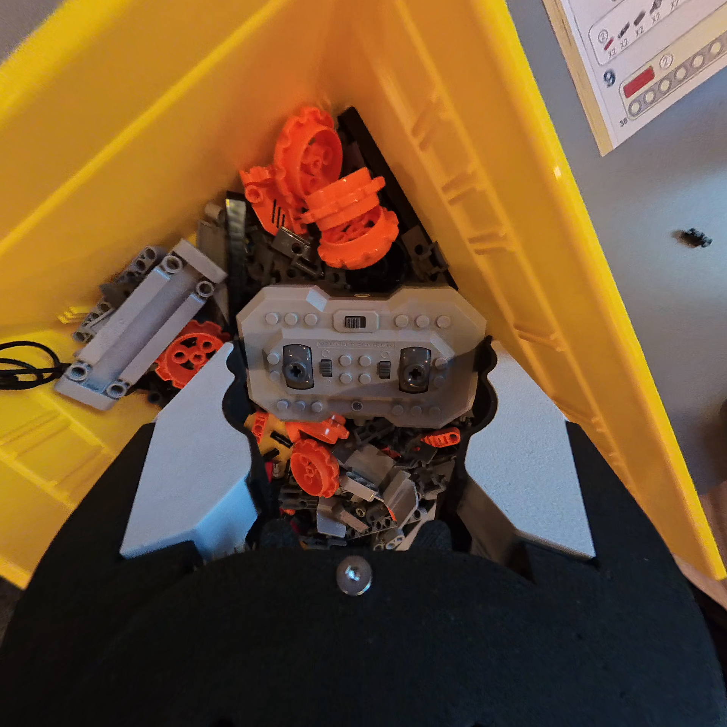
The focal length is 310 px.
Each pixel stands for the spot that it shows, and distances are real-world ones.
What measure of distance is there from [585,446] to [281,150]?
5.80 inches

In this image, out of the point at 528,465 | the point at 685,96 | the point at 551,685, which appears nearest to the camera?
the point at 551,685

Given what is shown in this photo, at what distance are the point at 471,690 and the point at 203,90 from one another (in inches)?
5.79

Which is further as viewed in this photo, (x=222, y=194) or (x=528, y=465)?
(x=222, y=194)

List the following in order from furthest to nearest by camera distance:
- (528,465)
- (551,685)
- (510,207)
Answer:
1. (510,207)
2. (528,465)
3. (551,685)

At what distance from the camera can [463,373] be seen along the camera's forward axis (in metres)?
0.13

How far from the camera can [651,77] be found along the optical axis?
0.16 metres

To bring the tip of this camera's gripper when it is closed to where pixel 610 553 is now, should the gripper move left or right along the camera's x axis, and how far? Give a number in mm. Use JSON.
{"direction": "right", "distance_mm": 46}

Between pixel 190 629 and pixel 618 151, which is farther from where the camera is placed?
pixel 618 151

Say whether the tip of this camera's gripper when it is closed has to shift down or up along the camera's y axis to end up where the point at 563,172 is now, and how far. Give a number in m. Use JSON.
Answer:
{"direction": "up", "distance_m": 0.035}

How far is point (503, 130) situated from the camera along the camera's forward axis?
82mm

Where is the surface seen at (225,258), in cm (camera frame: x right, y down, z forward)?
(-7.0, -5.3, 15.4)

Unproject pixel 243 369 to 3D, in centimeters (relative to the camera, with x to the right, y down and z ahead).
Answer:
(-4.9, 0.2, 12.4)

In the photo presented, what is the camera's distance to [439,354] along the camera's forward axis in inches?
4.89

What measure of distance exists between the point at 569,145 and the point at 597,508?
0.640 feet

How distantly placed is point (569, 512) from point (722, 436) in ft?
1.00

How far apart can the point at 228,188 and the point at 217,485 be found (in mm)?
139

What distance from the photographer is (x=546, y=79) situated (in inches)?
6.22

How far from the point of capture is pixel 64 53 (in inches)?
2.51

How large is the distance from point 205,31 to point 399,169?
0.09m

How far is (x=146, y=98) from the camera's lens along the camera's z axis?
0.08 meters

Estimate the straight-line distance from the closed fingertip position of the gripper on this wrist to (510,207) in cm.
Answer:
8.1

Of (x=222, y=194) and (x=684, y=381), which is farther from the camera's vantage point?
(x=684, y=381)

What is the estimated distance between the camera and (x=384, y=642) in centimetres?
4.3

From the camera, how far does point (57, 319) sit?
0.491ft

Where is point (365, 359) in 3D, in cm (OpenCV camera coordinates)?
(0.1, -0.1, 12.6)

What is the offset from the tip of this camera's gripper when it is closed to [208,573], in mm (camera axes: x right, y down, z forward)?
(-25, 49, -102)
